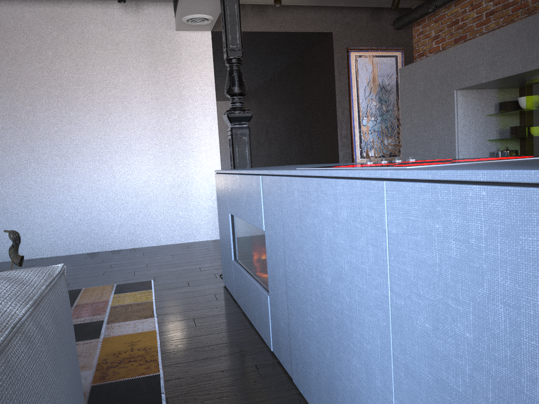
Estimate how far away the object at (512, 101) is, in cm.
427.2
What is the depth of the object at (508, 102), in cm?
427.3
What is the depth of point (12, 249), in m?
2.252
